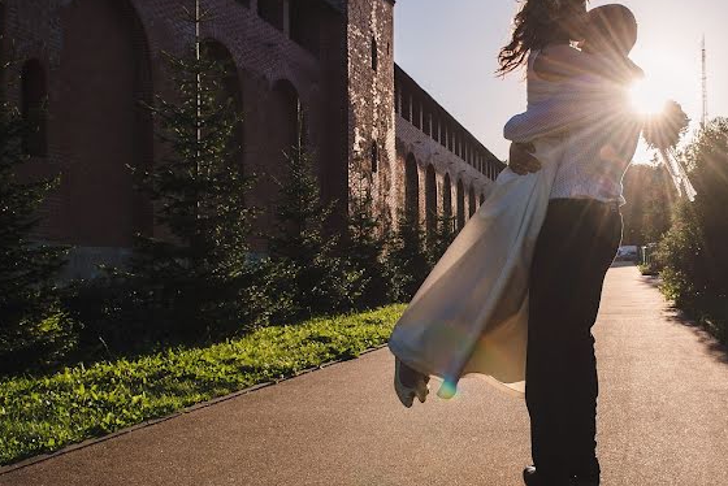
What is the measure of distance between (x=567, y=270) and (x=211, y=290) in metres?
9.05

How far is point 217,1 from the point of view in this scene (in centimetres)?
2102

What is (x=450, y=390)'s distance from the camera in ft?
11.8

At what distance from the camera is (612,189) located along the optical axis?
369 cm

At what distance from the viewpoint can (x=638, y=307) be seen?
67.9ft

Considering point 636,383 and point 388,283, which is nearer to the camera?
point 636,383

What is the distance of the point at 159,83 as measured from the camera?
18.1m

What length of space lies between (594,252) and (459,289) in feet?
1.93

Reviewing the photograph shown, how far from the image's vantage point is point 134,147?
59.2 feet

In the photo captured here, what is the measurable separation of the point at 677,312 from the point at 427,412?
1453 cm

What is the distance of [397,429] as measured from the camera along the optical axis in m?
5.45

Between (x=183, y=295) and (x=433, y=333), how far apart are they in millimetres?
8757

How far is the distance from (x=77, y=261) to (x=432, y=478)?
1254 cm

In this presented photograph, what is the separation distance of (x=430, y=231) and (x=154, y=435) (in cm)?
2740

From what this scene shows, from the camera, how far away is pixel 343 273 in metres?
18.8

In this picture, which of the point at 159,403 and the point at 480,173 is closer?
the point at 159,403

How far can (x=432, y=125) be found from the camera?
1909 inches

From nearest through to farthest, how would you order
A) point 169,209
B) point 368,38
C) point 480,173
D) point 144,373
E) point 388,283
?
1. point 144,373
2. point 169,209
3. point 388,283
4. point 368,38
5. point 480,173

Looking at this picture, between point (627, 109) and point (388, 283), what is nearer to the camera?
point (627, 109)

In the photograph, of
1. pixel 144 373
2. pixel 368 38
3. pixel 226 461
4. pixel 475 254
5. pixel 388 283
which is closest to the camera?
pixel 475 254

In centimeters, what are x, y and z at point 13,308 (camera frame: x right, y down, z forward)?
(-340, 63, 895)

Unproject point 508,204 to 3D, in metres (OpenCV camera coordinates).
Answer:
(0.62, -0.16, 3.70)

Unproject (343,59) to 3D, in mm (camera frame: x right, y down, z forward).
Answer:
(-659, -6143, 29222)
